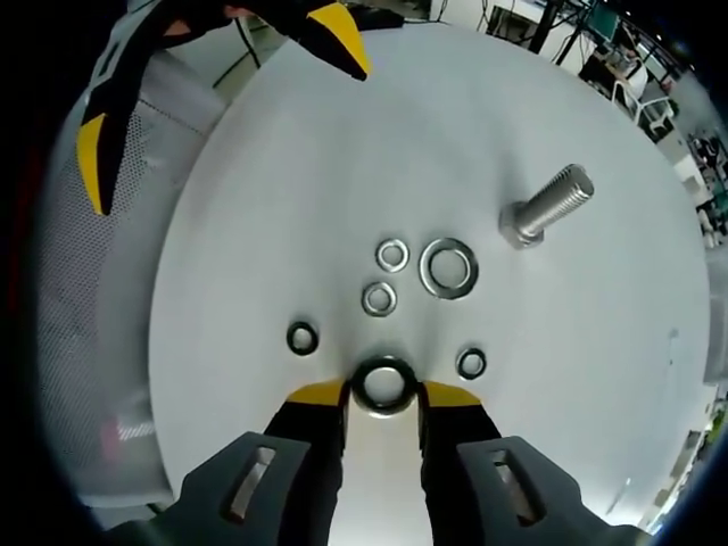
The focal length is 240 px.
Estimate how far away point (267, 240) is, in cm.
13.6
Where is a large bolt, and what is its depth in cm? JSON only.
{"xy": [524, 221], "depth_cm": 11.4}
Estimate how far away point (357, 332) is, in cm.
12.5
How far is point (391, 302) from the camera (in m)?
0.127
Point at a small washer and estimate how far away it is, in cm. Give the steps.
Pixel: (390, 243)
Endpoints: (375, 255), (408, 255)
Apparent span = 408 − 375 = 33 px
True span ≈ 1.8 cm
Depth = focal length × true span ÷ apparent span = 240 × 1.8 ÷ 33 = 13.1 cm
